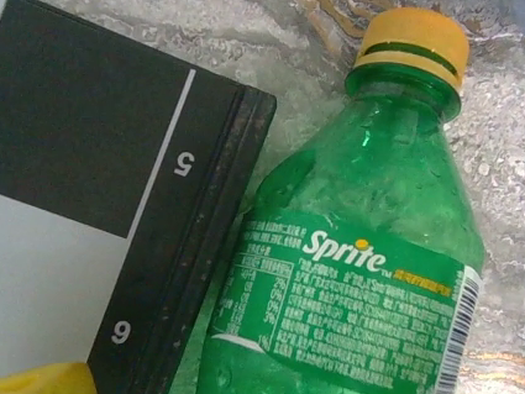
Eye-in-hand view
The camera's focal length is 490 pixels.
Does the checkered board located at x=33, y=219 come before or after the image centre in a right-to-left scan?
after
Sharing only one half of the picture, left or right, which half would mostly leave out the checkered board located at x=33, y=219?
right
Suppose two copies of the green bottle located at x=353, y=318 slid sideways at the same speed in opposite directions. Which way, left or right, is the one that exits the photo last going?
left
